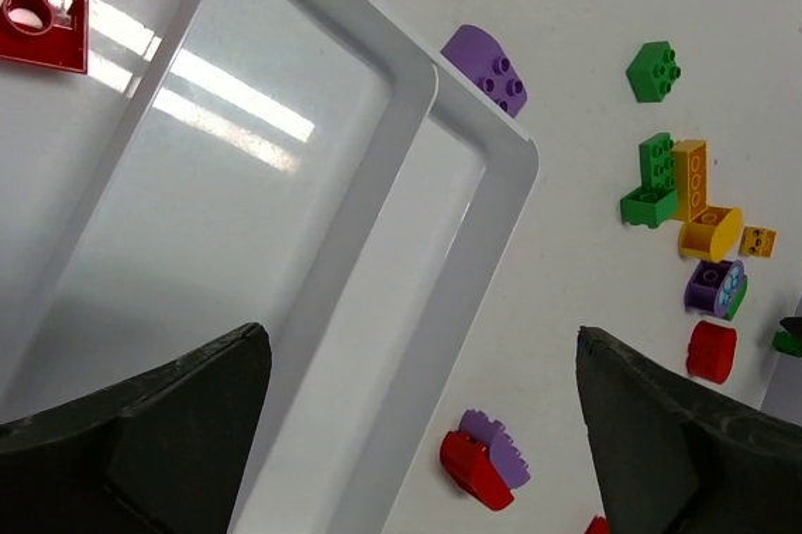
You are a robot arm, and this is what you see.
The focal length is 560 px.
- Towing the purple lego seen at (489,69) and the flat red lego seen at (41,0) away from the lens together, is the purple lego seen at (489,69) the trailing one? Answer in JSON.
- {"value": "no"}
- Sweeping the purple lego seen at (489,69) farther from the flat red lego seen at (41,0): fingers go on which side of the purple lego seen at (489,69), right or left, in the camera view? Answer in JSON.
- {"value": "left"}
